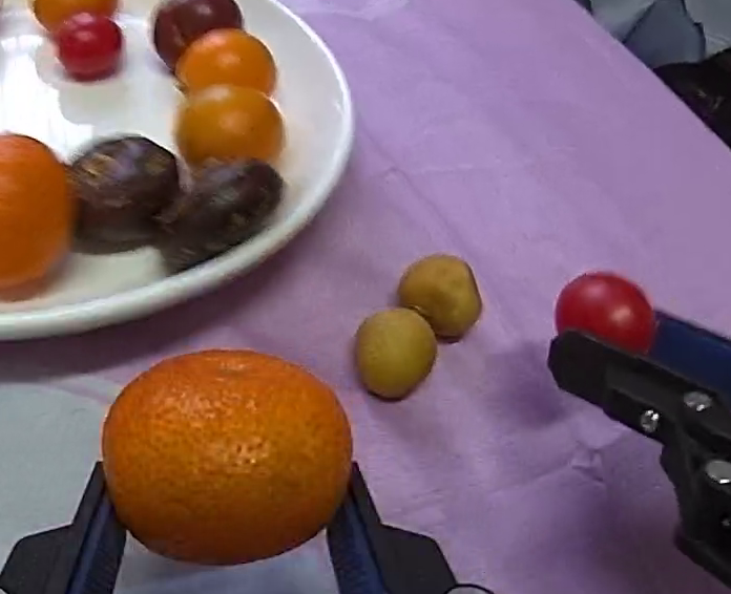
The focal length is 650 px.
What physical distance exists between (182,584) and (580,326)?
128 millimetres

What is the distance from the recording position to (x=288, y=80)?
0.877 ft

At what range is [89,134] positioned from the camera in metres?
0.23

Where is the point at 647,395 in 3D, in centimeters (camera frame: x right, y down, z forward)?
(7.1, 2.3, 14.8)

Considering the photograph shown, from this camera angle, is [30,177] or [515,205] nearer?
[30,177]

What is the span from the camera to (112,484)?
0.09 metres

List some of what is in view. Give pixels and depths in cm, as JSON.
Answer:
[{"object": "white oval plate", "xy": [308, 189], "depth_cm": 20.2}, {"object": "purple tablecloth", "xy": [497, 136], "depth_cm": 30.4}, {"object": "mandarin", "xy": [226, 457], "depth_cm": 9.1}]

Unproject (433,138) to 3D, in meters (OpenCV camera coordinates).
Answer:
(0.033, -0.072, 0.291)

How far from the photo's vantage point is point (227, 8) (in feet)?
0.83

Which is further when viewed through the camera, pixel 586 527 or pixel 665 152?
pixel 665 152

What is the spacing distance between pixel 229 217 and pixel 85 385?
0.06 m

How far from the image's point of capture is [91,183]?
0.18 meters

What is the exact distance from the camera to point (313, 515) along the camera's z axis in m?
0.10

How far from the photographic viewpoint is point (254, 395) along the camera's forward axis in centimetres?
9.8

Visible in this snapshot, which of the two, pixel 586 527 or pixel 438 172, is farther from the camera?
pixel 438 172

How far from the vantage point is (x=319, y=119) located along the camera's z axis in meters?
0.24

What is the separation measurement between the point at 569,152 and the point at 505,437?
17.3cm

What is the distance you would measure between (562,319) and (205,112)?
0.433ft
